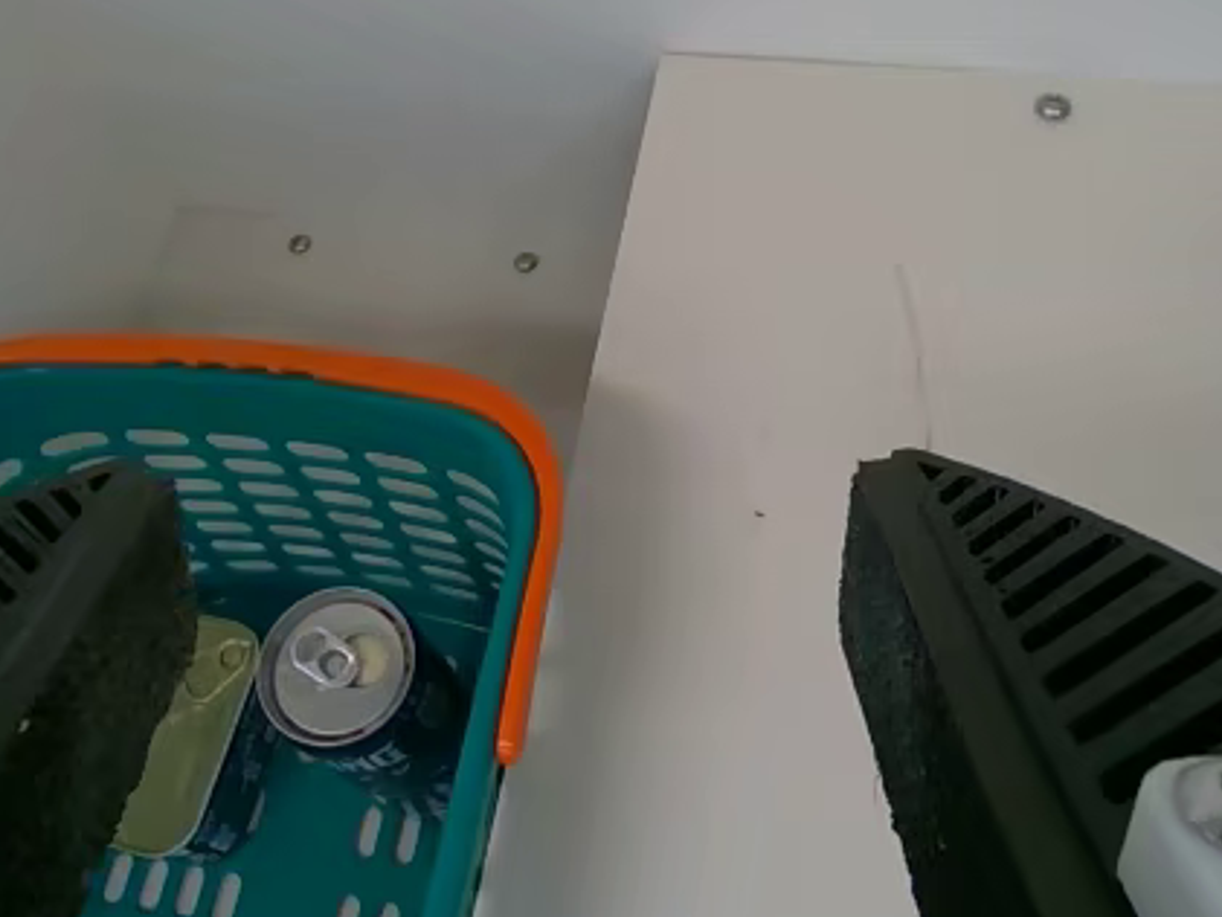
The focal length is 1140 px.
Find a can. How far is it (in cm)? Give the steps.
Location: (355, 692)
Edges: (332, 766), (411, 624)
Size in the image = √((411 − 332)² + (766 − 624)²) = 162 px
Actual size ≈ 5.2 cm
Depth = focal length × actual size ÷ size in the image = 1140 × 5.2 ÷ 162 = 36.6 cm
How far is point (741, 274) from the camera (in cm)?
45.2
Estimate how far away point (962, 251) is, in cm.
44.5
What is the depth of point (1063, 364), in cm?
41.7
